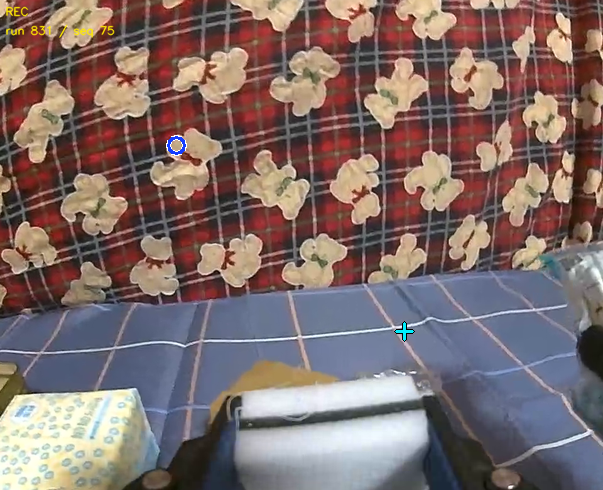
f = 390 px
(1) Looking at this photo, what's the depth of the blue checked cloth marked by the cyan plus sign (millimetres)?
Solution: 343
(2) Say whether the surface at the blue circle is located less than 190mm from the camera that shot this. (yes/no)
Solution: No
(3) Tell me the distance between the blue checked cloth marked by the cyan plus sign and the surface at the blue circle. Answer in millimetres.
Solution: 293
